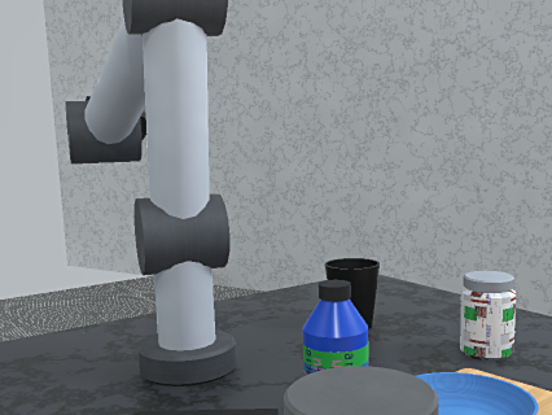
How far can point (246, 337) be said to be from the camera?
897 mm

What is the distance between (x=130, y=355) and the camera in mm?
841

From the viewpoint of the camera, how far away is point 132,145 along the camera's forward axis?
92.3 cm

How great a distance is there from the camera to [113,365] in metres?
0.810

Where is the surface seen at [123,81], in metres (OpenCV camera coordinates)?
(-0.178, -0.147, 0.788)

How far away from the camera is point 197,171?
0.723 metres

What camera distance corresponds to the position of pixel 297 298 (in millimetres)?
1096

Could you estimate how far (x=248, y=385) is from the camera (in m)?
0.726

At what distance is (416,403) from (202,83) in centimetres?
47.7

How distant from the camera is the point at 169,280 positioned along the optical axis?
2.431 feet

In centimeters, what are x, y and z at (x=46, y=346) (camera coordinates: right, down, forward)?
(-31.1, 18.8, 89.1)

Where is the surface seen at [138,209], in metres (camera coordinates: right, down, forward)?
(-0.154, 0.003, 0.741)

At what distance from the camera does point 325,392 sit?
1.091ft
